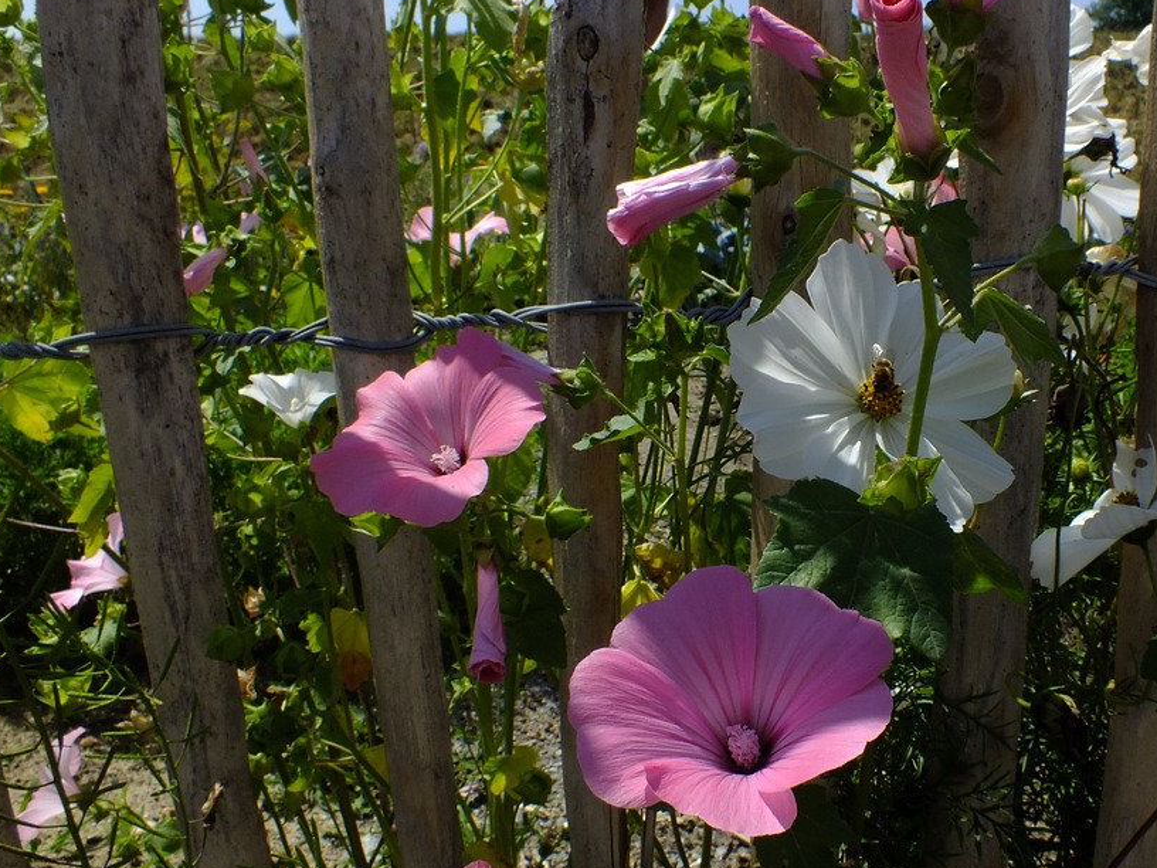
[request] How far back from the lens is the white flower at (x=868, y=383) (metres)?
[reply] 0.49 metres
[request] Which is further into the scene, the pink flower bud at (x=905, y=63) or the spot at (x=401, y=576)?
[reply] the spot at (x=401, y=576)
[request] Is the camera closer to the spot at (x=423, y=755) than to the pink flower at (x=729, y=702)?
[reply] no
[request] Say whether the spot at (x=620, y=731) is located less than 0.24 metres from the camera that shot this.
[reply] no
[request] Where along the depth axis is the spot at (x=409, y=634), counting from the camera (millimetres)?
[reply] 527 millimetres
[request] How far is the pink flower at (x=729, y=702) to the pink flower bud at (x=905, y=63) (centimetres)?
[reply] 17 centimetres
